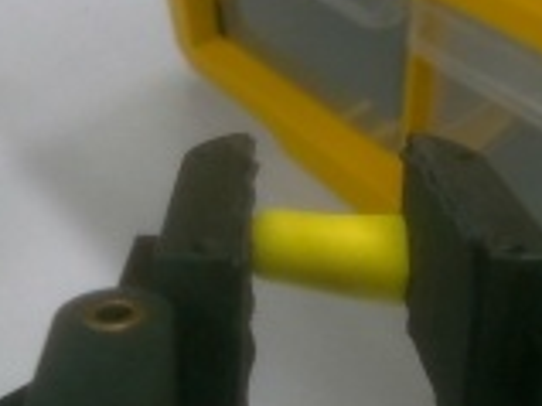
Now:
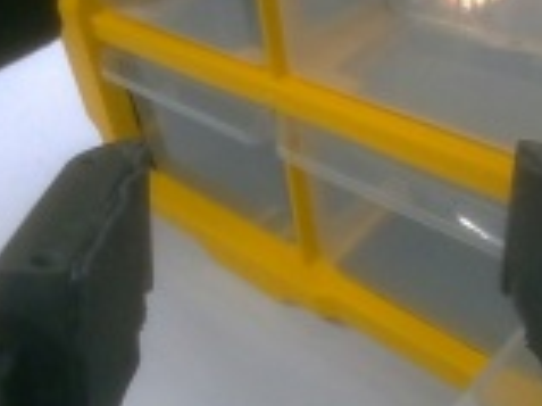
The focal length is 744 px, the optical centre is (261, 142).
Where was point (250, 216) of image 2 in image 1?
[337, 108]
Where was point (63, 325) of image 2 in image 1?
on the gripper
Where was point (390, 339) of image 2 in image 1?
hidden
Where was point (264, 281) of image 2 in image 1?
[346, 187]
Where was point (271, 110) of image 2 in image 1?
out of view
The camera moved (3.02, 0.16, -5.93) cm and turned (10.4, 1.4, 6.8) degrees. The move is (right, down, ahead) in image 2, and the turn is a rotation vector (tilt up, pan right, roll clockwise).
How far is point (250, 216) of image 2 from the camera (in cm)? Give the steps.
Match in image 1: (337, 108)
Lens distortion: small
Corrected for the turn = (337, 108) rotated by (-10.4, -1.4, -6.8) degrees = (323, 236)
Shift in x = 323 − 250 = 73 px
Pixels from centre = 323 − 261 = 62 px
Depth = (focal length × move right − pixels from centre × move ahead) / shift = (744 × 3.02 − 62 × (-5.93)) / 73 = (2246.88 − (-367.66)) / 73 = 2614.54 / 73 = 35.8 cm
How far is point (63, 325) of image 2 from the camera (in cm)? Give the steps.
Match in image 1: it moves with the camera, so can't triangulate
Depth by eye ≈ 7.1 cm
